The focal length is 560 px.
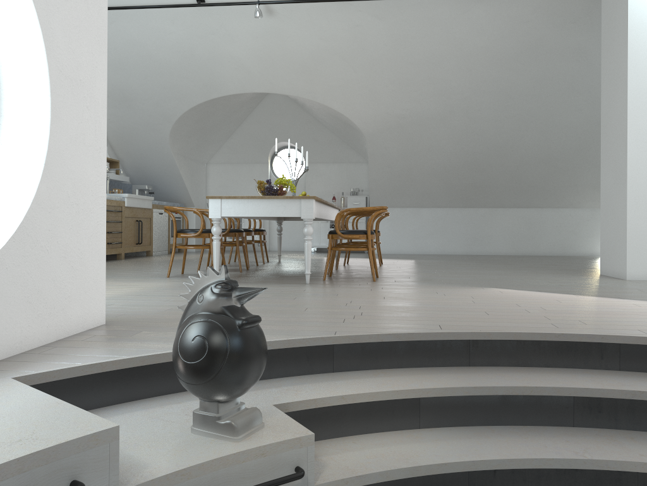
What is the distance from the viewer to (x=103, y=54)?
2940mm

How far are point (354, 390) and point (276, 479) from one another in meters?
0.69

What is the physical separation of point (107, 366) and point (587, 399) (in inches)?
79.4

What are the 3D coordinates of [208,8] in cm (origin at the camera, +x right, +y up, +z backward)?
(-160, 301, -777)

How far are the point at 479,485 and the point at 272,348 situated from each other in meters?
1.02

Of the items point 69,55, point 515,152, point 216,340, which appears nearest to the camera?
point 216,340

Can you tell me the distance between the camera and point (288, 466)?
1829 mm

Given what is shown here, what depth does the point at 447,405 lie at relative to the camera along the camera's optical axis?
2.44m

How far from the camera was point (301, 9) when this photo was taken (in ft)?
25.2

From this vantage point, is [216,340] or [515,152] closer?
[216,340]

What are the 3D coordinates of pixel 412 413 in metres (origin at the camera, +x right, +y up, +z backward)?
(0.38, -0.80, -2.41)

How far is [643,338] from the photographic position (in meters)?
2.71

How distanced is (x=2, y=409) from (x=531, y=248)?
34.1ft

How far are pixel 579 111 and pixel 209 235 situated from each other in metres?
6.31

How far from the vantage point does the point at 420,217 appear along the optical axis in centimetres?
1097

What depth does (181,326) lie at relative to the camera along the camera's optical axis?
1.89m

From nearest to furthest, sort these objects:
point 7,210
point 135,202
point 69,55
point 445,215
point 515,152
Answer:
point 7,210 → point 69,55 → point 135,202 → point 515,152 → point 445,215

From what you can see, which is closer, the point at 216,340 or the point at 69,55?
the point at 216,340

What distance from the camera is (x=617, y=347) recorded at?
2741 millimetres

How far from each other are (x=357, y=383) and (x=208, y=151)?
9.66 m

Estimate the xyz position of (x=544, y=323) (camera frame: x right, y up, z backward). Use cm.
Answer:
(121, -53, -306)

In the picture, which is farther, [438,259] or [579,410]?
[438,259]

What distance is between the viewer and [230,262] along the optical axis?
815 centimetres
